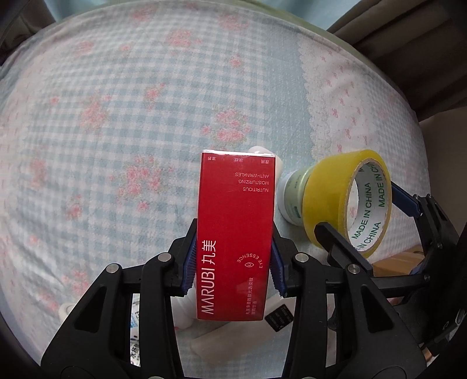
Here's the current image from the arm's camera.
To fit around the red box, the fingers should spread 38 millimeters.
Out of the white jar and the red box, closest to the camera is the red box.
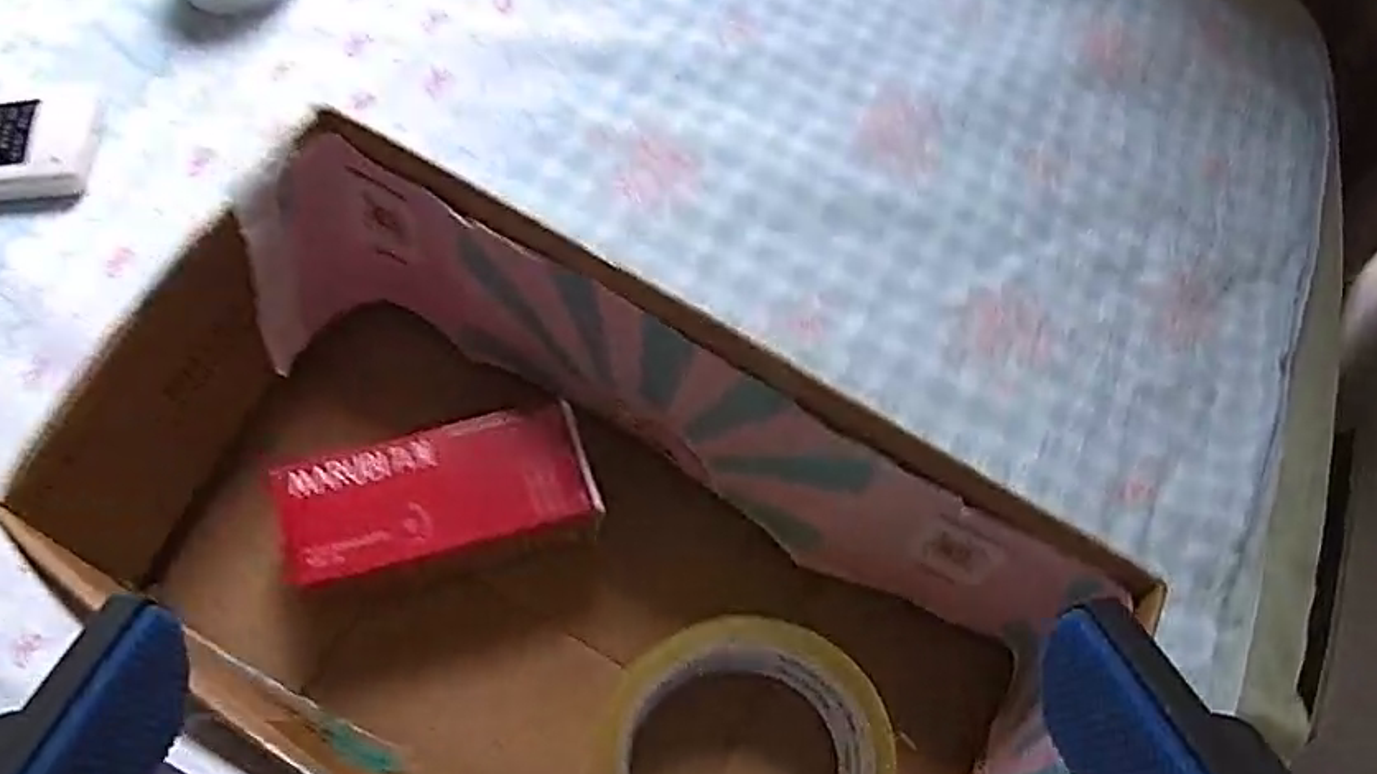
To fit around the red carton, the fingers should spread 44 millimeters.
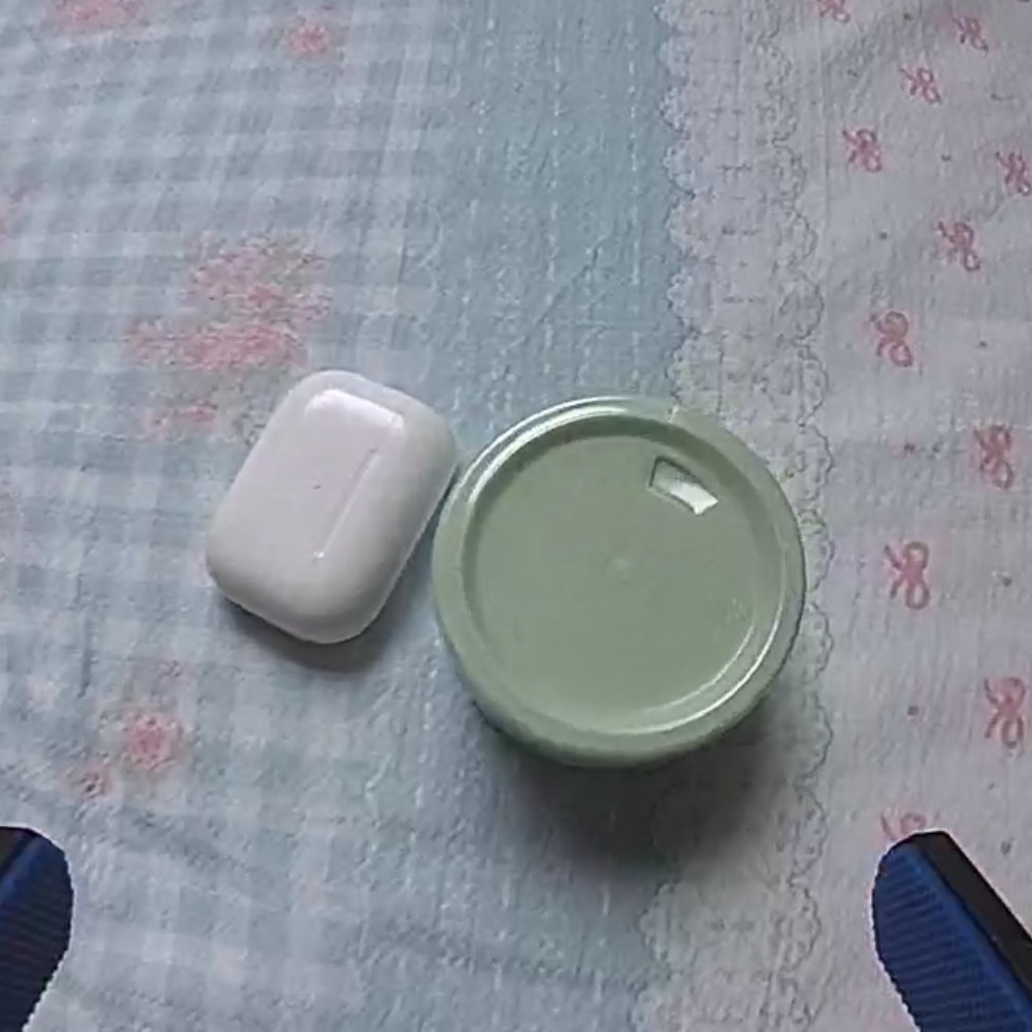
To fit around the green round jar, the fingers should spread 68 millimeters.
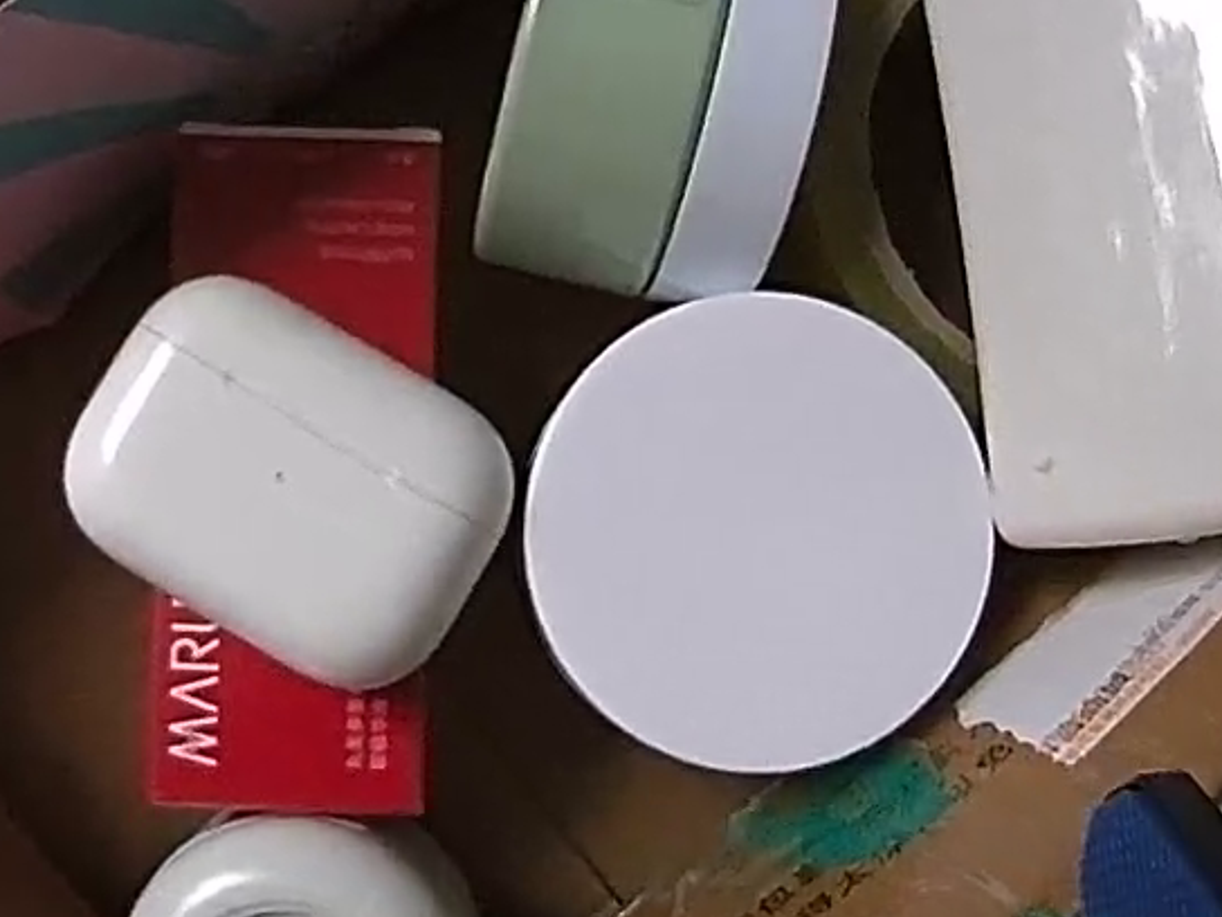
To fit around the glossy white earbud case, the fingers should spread 57 millimeters.
